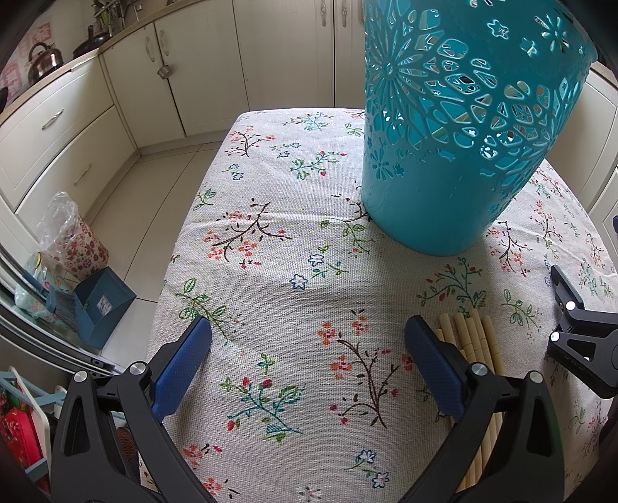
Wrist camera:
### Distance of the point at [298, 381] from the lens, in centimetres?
10

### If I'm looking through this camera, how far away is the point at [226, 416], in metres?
0.09

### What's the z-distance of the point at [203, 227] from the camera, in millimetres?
156

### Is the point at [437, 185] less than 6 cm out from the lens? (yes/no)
No.

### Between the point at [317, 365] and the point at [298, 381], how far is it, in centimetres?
1

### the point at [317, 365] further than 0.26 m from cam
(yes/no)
No.

